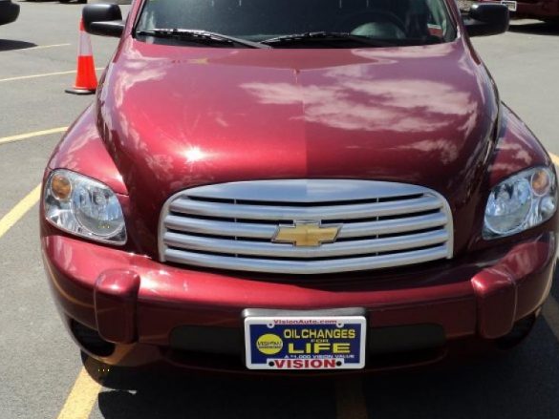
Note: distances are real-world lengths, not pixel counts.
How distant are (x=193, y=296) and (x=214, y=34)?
5.11 ft

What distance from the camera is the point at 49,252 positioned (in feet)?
9.19

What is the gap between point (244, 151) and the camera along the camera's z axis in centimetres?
260

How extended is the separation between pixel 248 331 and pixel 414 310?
0.52 metres

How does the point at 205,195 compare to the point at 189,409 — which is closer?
the point at 205,195

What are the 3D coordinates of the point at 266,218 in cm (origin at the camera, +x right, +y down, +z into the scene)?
(-4, 3, 252)

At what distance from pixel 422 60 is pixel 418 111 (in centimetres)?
59

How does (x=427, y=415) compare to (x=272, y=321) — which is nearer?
(x=272, y=321)

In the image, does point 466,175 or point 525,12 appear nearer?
point 466,175

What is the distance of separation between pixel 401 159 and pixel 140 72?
49.3 inches

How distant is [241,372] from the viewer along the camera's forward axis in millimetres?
2609

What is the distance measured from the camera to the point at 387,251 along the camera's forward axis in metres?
2.60

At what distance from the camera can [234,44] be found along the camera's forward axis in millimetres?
3568

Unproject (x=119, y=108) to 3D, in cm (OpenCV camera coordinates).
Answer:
(-61, -39, 301)

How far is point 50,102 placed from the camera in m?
8.64

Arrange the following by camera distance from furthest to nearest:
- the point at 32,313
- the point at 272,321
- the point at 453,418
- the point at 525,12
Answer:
the point at 525,12
the point at 32,313
the point at 453,418
the point at 272,321

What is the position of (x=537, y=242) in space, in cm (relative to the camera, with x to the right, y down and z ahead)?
(91, 12, 278)

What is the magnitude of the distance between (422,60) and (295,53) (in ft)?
1.81

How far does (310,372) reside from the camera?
2.59m

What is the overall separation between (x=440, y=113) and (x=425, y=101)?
0.33 feet

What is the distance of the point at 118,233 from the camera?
272 cm

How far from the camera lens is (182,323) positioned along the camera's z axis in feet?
8.24

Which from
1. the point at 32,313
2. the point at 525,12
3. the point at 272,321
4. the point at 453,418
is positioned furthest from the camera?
the point at 525,12
